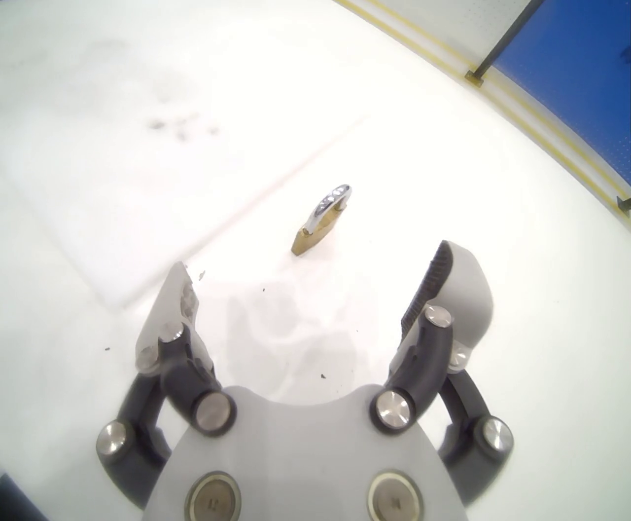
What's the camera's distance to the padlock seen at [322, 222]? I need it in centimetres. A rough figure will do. 16 cm
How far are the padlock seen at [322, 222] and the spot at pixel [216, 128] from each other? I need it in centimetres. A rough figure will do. 14 cm
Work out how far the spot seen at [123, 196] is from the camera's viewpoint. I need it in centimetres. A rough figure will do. 17 cm
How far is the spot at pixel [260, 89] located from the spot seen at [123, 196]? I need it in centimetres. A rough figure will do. 18 cm
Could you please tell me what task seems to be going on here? Picking up a padlock
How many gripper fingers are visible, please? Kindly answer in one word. Two
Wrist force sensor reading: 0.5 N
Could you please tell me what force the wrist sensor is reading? The wrist force sensor is reading 0.5 N.
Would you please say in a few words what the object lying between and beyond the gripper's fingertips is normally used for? Securing things shut
